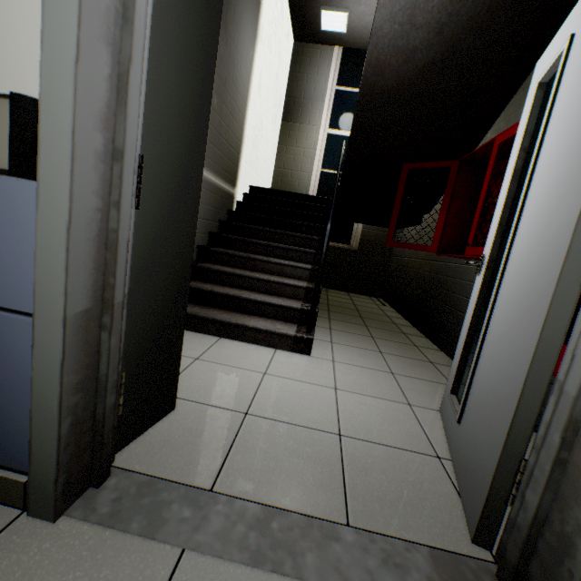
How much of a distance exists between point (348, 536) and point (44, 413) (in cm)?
101

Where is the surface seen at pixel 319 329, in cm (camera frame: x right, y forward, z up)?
(33, 334, -45)

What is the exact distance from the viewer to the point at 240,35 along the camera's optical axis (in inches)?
136

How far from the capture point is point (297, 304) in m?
2.80

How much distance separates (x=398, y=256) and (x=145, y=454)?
19.1 feet

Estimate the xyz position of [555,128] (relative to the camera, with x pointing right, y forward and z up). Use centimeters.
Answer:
(103, 113, 63)

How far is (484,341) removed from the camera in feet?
4.45

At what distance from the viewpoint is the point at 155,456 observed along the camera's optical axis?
1164mm

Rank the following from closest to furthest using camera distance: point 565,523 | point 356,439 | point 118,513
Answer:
point 565,523, point 118,513, point 356,439

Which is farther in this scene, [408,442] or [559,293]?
[408,442]

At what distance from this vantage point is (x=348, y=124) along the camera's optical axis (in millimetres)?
6512

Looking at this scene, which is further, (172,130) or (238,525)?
(172,130)

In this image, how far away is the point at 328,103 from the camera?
630 centimetres

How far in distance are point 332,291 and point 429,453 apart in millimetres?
5102

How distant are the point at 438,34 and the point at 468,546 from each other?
11.7 ft

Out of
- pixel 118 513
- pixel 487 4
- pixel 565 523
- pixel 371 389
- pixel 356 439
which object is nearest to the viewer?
pixel 565 523

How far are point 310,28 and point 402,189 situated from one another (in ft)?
15.2

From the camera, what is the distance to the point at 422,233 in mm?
4797

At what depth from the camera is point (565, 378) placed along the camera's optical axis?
0.81 metres

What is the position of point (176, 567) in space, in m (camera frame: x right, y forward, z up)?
(-0.31, 0.80, -0.76)

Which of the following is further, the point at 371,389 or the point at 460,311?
the point at 460,311

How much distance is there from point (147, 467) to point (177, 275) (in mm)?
753

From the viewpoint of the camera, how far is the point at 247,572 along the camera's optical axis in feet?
2.69
